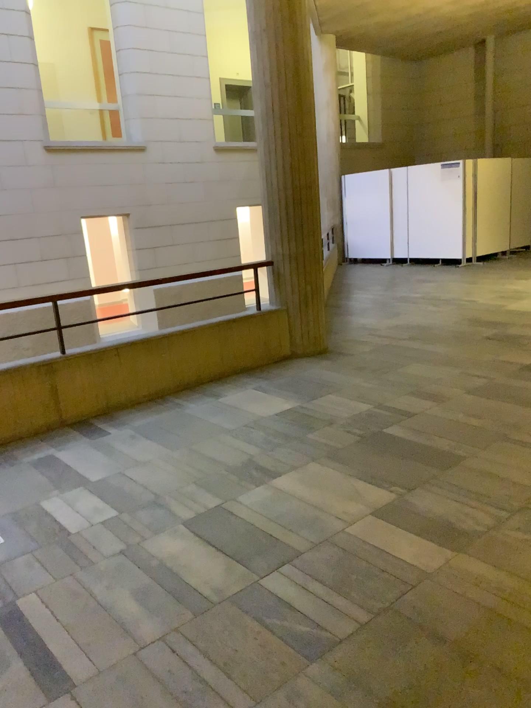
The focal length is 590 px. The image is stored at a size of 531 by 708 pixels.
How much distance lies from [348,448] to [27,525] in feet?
5.79

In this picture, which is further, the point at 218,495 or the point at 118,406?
the point at 118,406

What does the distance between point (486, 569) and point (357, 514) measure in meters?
0.63

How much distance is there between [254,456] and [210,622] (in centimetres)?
143

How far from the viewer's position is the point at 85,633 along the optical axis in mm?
2074

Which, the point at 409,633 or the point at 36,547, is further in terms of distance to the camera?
the point at 36,547

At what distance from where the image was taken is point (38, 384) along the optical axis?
409cm

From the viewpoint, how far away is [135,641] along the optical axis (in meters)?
2.02

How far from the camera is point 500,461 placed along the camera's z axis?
310 centimetres

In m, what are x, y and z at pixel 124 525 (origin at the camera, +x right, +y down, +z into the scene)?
(-0.66, 0.84, 2.77)

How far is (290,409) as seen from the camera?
165 inches

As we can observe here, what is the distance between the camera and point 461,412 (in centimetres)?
386

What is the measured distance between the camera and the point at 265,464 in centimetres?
333

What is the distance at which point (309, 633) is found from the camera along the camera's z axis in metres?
1.98

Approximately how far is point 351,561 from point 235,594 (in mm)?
487

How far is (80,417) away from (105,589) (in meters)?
2.17

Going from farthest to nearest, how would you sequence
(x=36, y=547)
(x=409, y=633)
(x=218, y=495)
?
(x=218, y=495) > (x=36, y=547) > (x=409, y=633)

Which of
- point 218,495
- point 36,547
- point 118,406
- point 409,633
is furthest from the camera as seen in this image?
point 118,406

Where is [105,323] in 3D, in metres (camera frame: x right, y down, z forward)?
(-1.22, -0.17, 4.51)

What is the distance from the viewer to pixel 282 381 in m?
4.84

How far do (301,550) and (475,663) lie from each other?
83cm

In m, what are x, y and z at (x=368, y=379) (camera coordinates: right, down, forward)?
(0.83, 0.26, 4.72)
